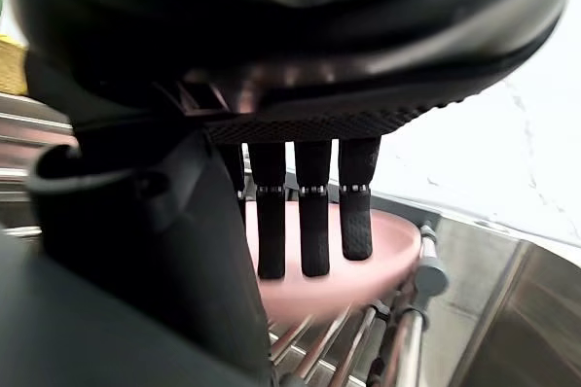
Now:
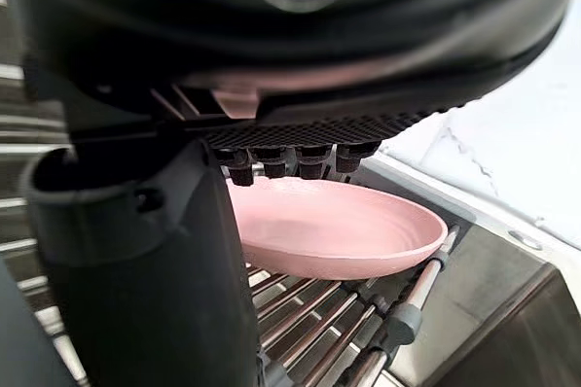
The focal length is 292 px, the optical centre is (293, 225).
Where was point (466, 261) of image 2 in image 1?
[446, 256]
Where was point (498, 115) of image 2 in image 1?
[430, 131]
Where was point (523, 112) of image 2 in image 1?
[449, 125]
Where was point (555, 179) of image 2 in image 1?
[494, 177]
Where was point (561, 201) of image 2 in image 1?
[505, 195]
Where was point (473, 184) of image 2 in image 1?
[425, 195]
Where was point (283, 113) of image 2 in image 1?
on the gripper
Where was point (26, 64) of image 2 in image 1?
on the gripper
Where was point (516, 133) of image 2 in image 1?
[449, 144]
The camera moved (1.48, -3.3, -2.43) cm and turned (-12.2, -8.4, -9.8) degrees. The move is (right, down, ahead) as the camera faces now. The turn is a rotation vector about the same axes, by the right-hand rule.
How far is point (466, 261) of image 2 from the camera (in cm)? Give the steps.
Match in image 1: (446, 256)
Lens distortion: small
Without the rotation = (446, 256) rotated by (12.2, 8.4, 9.8) degrees = (501, 225)
Parallax in y = 225 - 261 = -36 px
Pixels from centre = 225 - 225 = 0 px
Depth = (focal length * move down - pixels from centre * move ahead) / parallax = (292 * (-3.3) - 0 * (-2.43)) / (-36) = (-963.6 - 0) / (-36) = -963.6 / (-36) = 26.8 cm
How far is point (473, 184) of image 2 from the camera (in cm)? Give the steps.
Match in image 1: (425, 195)
Lens distortion: small
Without the rotation = (425, 195) rotated by (12.2, 8.4, 9.8) degrees = (497, 155)
Parallax in y = 155 - 184 = -29 px
Pixels from centre = 155 - 225 = -70 px
Depth = (focal length * move down - pixels from centre * move ahead) / parallax = (292 * (-3.3) - (-70) * (-2.43)) / (-29) = (-963.6 - 170.1) / (-29) = -1133.7 / (-29) = 39.1 cm
